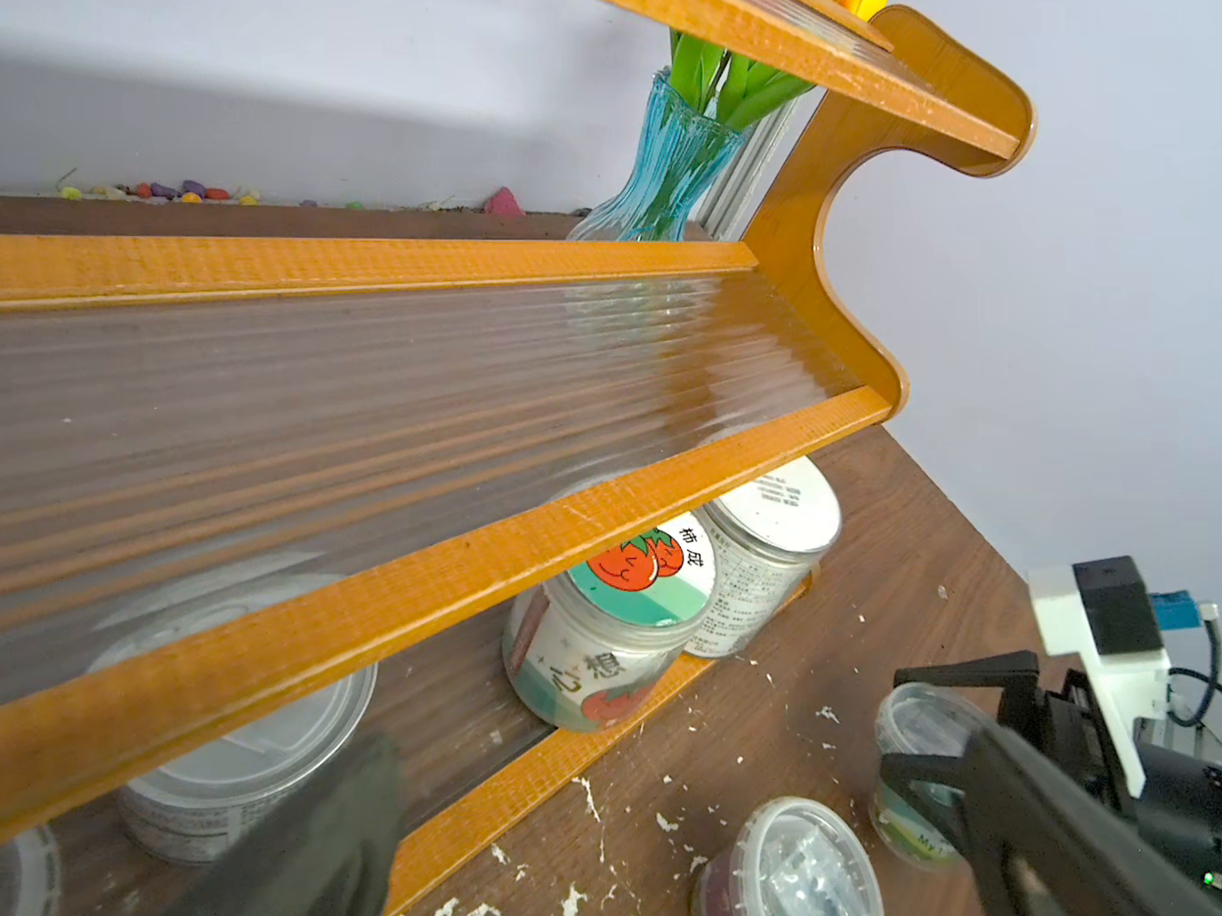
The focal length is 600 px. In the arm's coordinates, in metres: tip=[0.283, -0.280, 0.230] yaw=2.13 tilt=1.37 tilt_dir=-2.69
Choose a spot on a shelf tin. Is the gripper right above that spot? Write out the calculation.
Shelf tin: pixel (247, 756)
Spot straight below the gripper: (542, 882)
Error right in the image ≈ -0.077 m
Error up in the image ≈ 0.039 m
Image right, in the arm's axes = (cos(yaw), sin(yaw)) = (cos(2.13), sin(2.13)) = (-0.531, 0.848)
Image up, in the arm's axes = (-sin(yaw), cos(yaw)) = (-0.848, -0.531)
Move = error right × image right + error up × image up = -0.077 × (-0.531, 0.848) + 0.039 × (-0.848, -0.531) = (0.008, -0.086) m
Goal = tip + move = (0.283, -0.280) + (0.008, -0.086) = (0.291, -0.366) m
Distance to move = √(0.008² + (-0.086)²) = 0.086 m
Lined up (within 0.02 m)? 0.086 ≥ 0.02, so no
